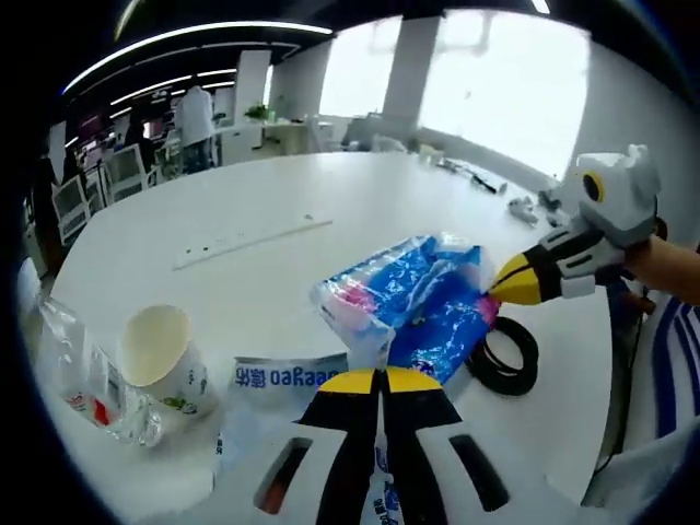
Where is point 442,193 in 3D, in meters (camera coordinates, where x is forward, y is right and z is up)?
(0.701, 0.226, 0.248)

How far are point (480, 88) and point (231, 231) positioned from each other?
2.571 metres

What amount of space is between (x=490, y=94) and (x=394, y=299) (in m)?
2.552

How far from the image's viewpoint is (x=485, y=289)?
0.627ft

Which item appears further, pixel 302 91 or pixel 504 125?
pixel 302 91

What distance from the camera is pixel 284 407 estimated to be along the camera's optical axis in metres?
0.153

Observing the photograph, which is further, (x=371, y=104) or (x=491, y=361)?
(x=371, y=104)

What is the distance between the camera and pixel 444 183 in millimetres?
824

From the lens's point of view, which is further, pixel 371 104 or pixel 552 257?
pixel 371 104

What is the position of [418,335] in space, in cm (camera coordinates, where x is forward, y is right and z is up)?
(14.7, 3.0, -4.3)

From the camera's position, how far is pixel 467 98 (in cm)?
178.6

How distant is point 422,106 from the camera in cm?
216.7

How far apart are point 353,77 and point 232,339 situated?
13.067ft

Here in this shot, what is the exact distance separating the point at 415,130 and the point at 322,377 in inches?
111.05

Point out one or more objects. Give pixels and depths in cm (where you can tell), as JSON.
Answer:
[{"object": "table", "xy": [273, 197], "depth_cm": 48.2}, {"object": "paper cup", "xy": [164, 356]}, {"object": "tissue pack", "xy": [410, 301], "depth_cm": 15.5}]

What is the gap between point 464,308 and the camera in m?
0.174

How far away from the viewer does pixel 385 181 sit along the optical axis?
691 millimetres

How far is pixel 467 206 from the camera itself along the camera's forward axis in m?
0.647
